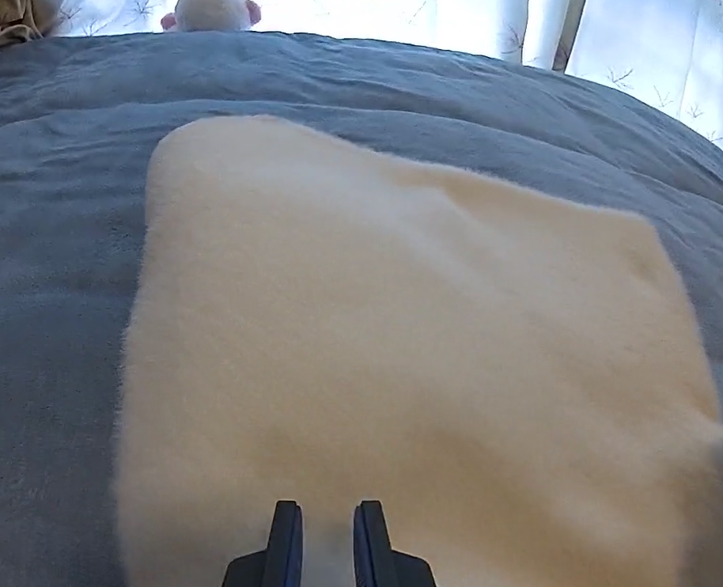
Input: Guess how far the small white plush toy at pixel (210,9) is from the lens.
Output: 0.814 metres
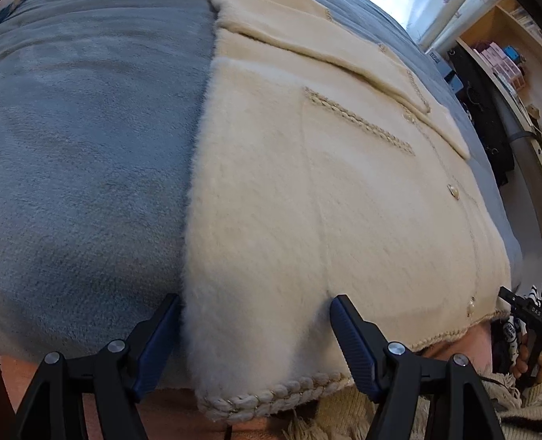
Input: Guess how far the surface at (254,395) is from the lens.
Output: 0.085 metres
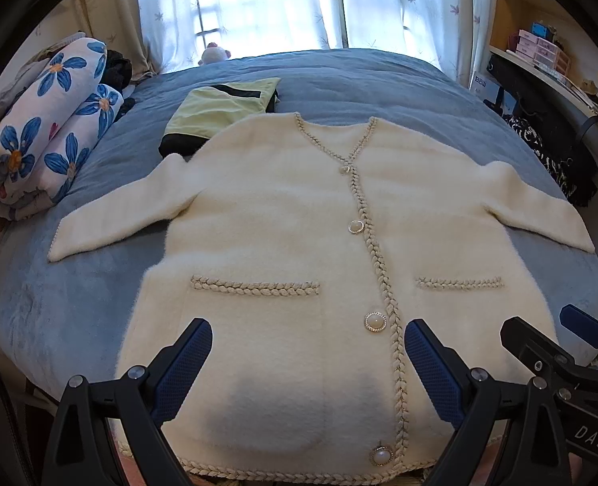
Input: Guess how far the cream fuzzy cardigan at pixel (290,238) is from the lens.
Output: 0.309 metres
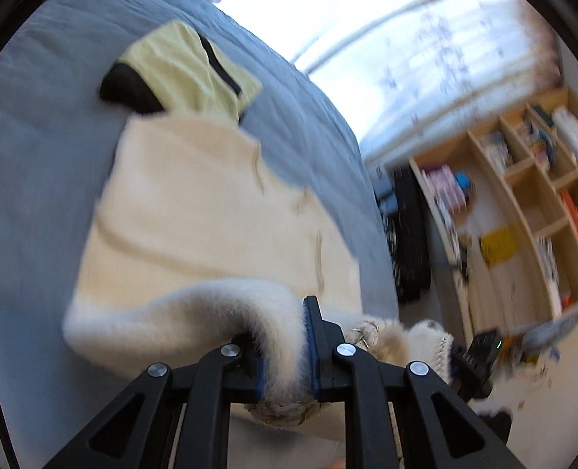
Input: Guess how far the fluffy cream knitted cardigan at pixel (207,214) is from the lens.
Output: 0.306 metres
